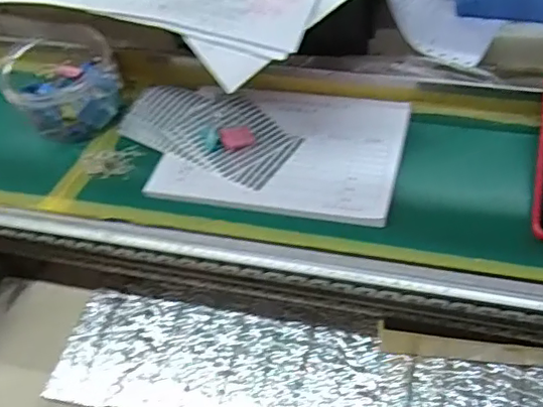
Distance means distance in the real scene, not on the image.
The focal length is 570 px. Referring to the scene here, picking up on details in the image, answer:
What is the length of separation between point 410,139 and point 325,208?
0.110 m

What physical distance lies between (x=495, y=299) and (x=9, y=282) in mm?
479

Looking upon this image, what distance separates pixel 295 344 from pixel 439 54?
0.295 meters

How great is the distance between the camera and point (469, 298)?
1.332 feet

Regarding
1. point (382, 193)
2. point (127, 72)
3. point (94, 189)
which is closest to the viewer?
point (382, 193)

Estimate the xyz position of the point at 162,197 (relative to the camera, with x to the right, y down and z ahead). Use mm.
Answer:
(-87, -1, 506)

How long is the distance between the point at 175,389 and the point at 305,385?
4.60 inches

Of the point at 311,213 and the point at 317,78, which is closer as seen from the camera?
the point at 311,213

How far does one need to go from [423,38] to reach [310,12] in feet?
0.457

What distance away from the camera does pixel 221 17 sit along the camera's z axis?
46.5 cm

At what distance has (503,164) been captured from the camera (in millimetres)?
479

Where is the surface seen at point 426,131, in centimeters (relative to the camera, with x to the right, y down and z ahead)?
(14.2, -6.4, 51.1)

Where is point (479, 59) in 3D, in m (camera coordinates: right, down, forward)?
(0.190, -0.129, 0.512)

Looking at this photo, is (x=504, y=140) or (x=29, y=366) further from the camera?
(x=29, y=366)

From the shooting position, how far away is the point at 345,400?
0.472 metres

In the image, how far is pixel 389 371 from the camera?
481mm

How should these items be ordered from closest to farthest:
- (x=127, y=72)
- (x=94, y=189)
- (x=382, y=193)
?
(x=382, y=193), (x=94, y=189), (x=127, y=72)

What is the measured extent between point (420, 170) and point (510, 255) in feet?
0.357

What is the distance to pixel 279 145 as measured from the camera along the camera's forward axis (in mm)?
521

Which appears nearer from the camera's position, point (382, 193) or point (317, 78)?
point (382, 193)

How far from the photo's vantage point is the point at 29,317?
606 millimetres

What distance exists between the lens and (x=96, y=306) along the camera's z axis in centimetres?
58.5

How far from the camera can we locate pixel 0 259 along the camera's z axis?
0.620 m
